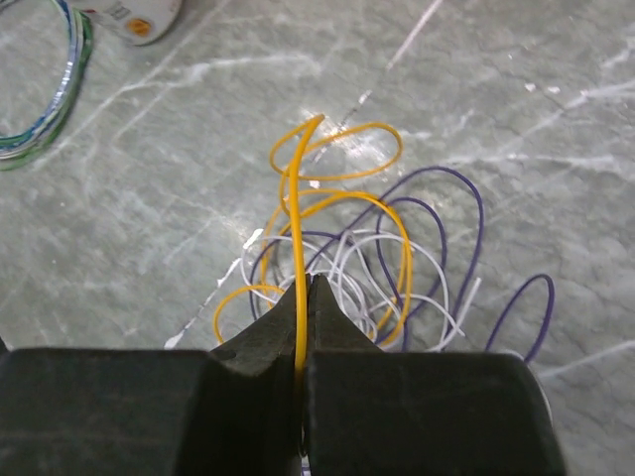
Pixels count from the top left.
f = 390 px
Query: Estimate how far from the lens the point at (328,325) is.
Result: ~9.4 centimetres
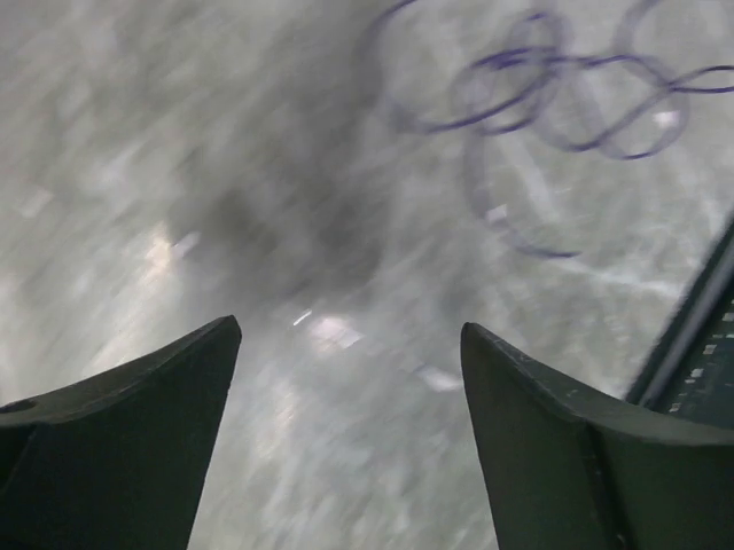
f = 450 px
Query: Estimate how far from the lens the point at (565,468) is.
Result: ~7.1 centimetres
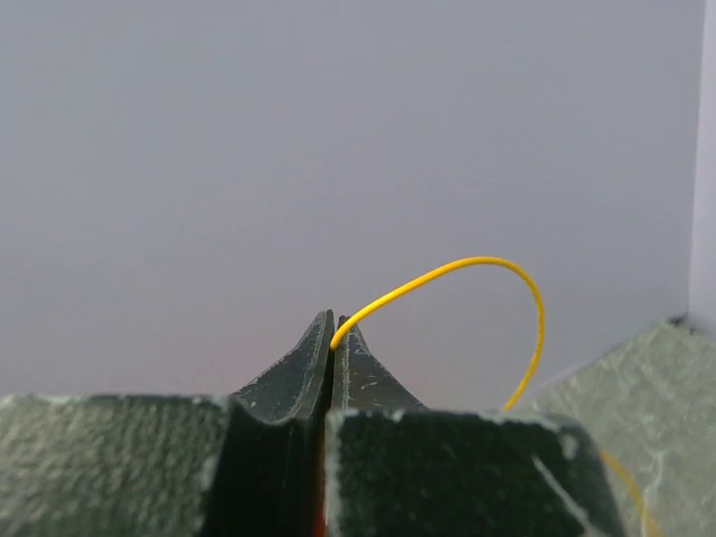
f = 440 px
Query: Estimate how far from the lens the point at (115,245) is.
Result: ~45.4 centimetres
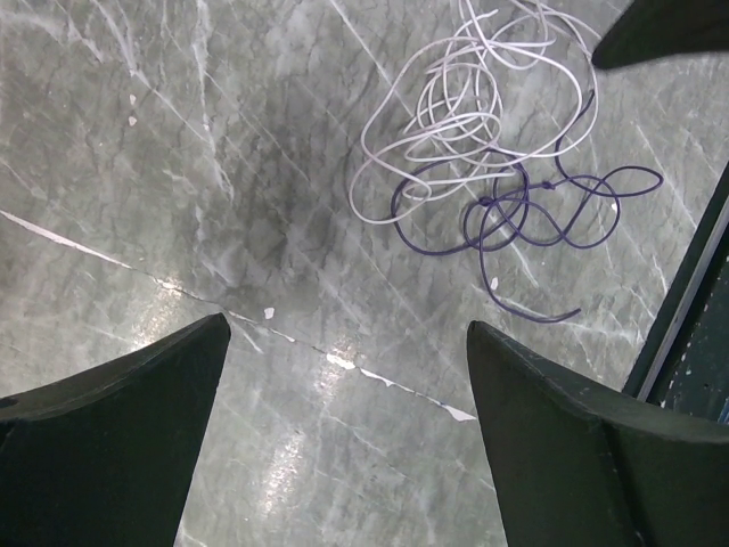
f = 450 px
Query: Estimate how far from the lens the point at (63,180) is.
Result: ~21.9 centimetres
